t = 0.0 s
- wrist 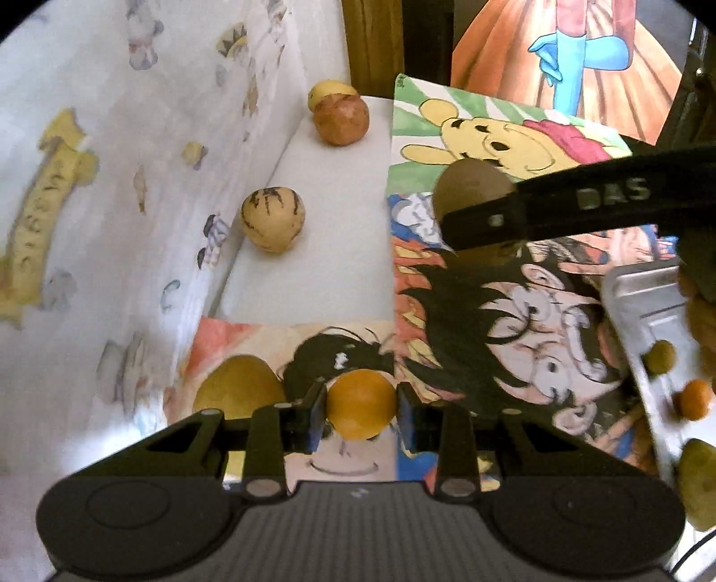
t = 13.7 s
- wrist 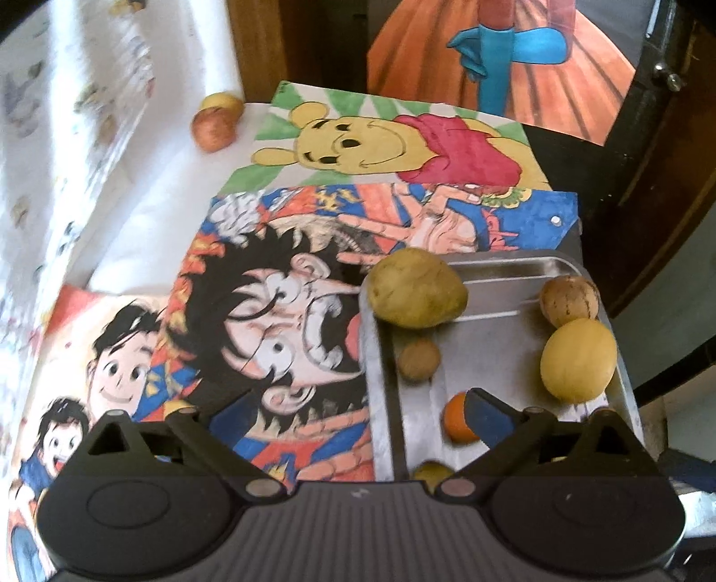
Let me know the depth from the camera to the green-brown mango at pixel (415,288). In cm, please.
Approximately 20.8 cm.

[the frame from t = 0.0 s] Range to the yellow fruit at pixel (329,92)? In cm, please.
Approximately 34.1 cm.

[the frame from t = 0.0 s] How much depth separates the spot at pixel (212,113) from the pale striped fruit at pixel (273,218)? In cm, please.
Approximately 7.7 cm.

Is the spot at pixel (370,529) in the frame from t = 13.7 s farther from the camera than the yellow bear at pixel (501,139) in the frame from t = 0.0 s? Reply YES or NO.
NO.

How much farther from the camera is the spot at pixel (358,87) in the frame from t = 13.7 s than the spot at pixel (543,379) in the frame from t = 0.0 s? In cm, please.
40.7 cm.

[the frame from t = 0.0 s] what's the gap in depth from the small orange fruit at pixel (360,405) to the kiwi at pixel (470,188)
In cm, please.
Approximately 2.0 cm.

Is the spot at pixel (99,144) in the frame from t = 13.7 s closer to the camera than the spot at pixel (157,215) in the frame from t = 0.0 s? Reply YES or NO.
NO.

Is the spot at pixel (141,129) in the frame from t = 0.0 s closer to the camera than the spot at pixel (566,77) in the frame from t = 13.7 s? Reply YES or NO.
YES.

